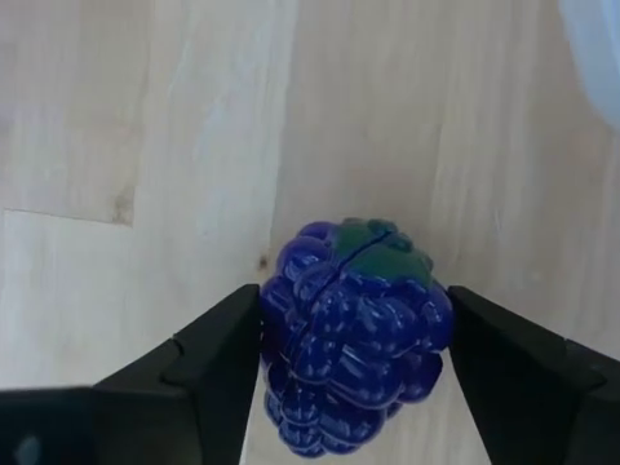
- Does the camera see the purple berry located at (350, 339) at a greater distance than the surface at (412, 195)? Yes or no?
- No
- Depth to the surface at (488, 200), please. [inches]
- I'd estimate 4.7 inches.
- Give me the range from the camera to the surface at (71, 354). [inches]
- Around 5.6 inches.
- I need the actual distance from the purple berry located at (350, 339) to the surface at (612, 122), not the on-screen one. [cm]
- Best guess: 9.6 centimeters.
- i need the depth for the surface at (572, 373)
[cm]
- Looks like 6.1 centimeters.
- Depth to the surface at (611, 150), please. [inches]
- 4.5 inches.
